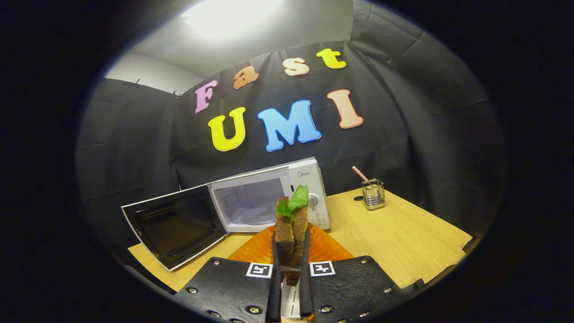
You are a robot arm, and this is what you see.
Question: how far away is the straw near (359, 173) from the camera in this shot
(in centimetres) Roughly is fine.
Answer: Depth: 53 centimetres.

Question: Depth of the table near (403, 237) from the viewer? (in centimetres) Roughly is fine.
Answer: The camera is 23 centimetres from the table near (403, 237).

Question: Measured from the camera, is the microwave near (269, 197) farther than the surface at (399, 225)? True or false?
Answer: True

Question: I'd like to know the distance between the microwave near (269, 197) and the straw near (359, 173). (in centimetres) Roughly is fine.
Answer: approx 42 centimetres

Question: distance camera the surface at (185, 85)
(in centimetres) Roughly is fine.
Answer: Close to 140 centimetres.

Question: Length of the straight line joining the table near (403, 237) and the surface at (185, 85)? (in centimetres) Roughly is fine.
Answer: My estimate is 269 centimetres.

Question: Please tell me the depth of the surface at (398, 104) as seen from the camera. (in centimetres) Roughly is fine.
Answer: Somewhere near 60 centimetres.

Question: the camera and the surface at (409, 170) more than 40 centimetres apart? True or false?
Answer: True

